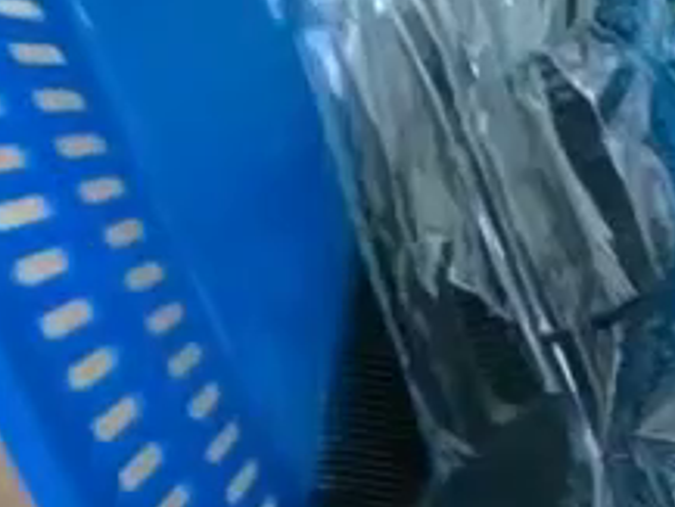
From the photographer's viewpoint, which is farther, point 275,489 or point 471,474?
point 275,489

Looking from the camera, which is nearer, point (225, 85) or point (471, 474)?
point (471, 474)

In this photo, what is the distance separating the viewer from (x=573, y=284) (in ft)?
0.46

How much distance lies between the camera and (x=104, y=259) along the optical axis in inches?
5.92

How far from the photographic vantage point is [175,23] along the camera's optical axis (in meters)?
0.17

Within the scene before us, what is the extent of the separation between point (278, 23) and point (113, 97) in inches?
1.12

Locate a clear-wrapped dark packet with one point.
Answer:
[477, 163]

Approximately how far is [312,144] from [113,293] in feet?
0.14

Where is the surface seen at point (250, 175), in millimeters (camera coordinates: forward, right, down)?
(172, -13, -13)

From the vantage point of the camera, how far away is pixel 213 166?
0.17 m

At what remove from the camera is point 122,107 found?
17.1 centimetres

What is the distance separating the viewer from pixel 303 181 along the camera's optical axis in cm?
17.1

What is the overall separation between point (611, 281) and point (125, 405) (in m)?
0.07

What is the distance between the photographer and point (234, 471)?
16.1 centimetres

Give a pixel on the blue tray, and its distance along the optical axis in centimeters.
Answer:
(13,163), 13.6 centimeters

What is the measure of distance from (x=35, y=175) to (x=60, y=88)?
0.02m

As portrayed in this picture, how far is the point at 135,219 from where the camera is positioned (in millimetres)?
165

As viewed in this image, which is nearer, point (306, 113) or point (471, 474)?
point (471, 474)

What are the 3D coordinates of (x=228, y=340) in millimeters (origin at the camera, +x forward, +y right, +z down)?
(176, -17, 15)
